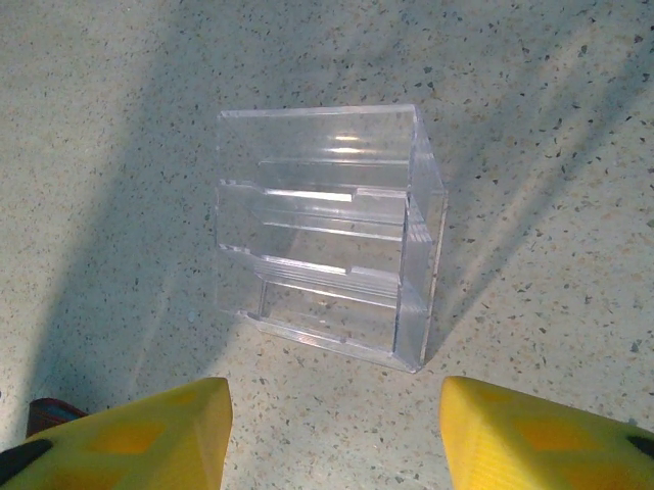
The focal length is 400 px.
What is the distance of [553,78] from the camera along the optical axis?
0.19 m

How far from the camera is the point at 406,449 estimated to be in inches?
8.19

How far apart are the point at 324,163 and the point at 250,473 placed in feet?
0.65

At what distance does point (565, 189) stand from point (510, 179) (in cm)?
2.4

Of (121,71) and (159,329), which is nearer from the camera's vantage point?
(159,329)

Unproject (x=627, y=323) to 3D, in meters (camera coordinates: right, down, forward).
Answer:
(0.128, 0.032, 0.169)

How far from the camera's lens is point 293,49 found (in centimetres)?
25.7

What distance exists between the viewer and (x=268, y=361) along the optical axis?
0.821ft

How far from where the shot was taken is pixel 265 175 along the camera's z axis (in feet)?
0.82

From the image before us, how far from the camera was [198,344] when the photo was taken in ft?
0.91

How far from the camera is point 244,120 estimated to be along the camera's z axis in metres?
0.20

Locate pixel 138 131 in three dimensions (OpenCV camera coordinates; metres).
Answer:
(-0.154, -0.096, 0.322)

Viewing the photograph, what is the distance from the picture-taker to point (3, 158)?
421 mm

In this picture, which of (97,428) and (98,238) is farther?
(98,238)

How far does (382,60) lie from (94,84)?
0.900ft

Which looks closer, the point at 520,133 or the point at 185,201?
the point at 520,133

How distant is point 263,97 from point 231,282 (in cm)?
12.5
